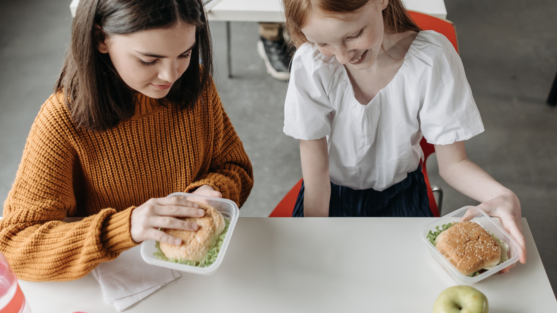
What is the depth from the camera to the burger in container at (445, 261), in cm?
91.5
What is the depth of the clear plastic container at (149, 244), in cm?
89.1
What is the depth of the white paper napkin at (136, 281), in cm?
93.8
